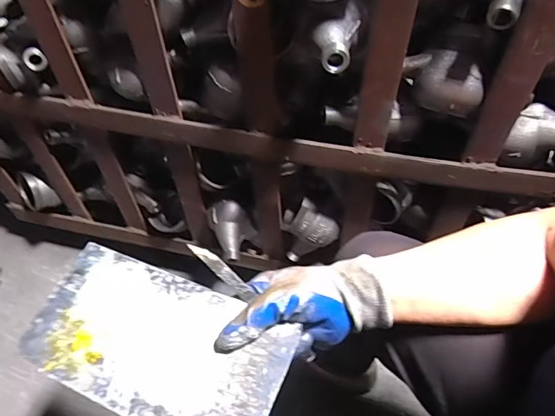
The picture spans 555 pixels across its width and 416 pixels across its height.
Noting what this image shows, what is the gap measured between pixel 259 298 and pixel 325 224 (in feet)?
1.070

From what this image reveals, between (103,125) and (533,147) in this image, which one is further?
(103,125)

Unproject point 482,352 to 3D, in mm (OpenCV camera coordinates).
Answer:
(191, 135, 387)

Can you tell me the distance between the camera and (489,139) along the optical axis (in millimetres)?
469

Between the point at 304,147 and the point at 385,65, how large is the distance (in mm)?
149

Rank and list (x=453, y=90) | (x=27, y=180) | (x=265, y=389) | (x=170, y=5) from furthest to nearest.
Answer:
1. (x=27, y=180)
2. (x=170, y=5)
3. (x=453, y=90)
4. (x=265, y=389)

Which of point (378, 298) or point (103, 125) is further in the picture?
point (103, 125)

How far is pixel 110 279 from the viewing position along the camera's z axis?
1.368 ft

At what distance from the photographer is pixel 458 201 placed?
61.3 cm

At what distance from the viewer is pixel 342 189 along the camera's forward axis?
61.2 cm

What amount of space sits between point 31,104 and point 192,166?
24.0cm

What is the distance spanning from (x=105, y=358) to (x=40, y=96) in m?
0.412

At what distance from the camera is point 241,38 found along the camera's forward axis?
46.0cm

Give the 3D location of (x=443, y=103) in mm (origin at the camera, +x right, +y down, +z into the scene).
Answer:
(176, -110, 441)

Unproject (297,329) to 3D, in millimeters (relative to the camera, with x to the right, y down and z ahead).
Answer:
(17, 103, 358)

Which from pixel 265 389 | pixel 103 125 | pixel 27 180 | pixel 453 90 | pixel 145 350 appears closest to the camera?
pixel 265 389

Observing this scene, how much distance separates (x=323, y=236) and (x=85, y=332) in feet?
1.244

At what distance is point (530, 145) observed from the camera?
1.525 feet

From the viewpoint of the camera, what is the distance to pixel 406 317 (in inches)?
14.64

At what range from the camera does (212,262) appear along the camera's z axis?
365 millimetres

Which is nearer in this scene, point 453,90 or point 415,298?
point 415,298

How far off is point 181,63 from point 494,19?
347 mm

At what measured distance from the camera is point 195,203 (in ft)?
2.354
